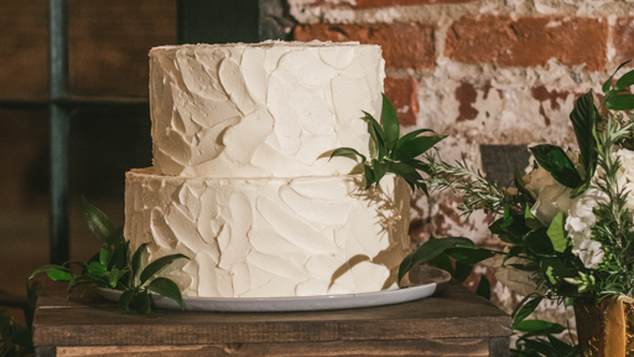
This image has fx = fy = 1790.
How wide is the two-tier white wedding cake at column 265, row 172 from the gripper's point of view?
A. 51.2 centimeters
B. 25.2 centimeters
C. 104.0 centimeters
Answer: B
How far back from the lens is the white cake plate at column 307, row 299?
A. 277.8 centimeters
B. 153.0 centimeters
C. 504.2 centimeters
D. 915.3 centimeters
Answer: B
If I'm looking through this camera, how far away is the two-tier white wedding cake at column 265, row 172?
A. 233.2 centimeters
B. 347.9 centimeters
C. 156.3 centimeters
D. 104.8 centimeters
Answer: C
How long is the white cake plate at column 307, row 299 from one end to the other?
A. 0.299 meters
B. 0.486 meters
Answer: A
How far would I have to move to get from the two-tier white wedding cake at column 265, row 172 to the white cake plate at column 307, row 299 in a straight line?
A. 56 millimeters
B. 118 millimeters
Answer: B
